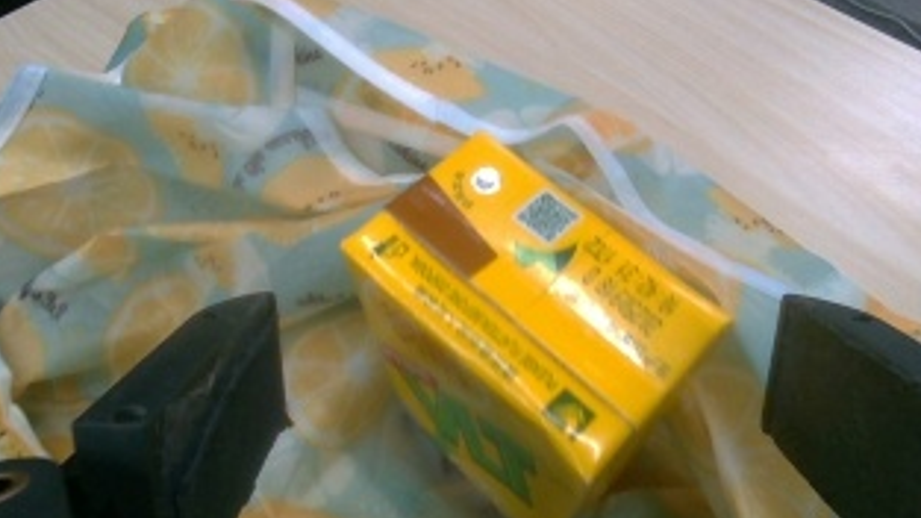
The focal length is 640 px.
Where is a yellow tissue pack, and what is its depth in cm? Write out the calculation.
Pixel: (545, 334)
Edge pixels: (384, 213), (641, 438)
Size in the image = sqrt((641 - 384)^2 + (438 - 213)^2) = 342 px
Real size ≈ 6.2 cm
Distance from the camera = focal length * real size / size in the image = 640 * 6.2 / 342 = 11.6 cm
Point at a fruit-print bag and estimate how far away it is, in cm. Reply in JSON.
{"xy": [160, 186], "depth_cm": 20.3}
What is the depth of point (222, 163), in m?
0.192
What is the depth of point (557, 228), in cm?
12.0
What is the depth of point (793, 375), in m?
0.091
